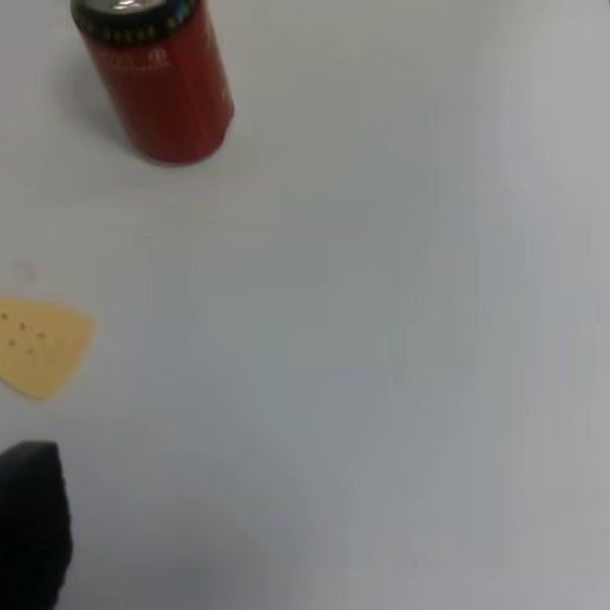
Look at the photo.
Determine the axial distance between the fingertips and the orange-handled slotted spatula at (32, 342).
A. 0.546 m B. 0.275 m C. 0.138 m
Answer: B. 0.275 m
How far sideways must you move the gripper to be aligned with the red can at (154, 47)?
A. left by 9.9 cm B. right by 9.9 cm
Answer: A. left by 9.9 cm
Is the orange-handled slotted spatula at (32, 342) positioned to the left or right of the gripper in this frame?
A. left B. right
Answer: A. left
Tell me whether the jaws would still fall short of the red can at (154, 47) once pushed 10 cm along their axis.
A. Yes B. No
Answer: A. Yes
